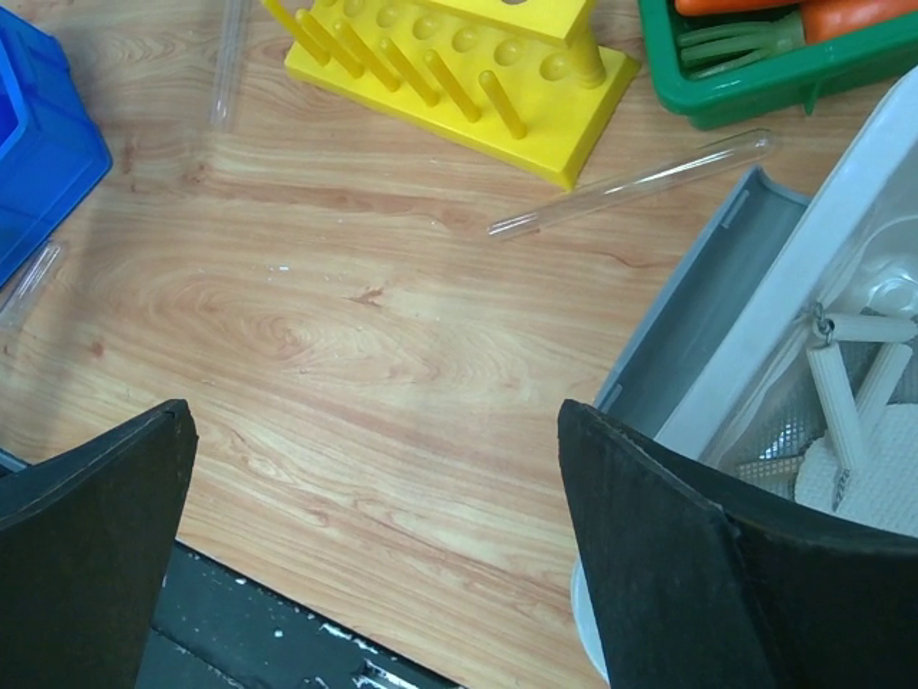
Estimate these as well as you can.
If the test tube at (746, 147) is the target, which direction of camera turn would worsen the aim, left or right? left
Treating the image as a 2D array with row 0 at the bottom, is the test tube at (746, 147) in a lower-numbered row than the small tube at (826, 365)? no
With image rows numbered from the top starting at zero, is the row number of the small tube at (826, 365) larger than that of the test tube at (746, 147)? yes
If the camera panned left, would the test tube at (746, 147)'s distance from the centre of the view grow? yes
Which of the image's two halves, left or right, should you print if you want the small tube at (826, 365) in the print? right
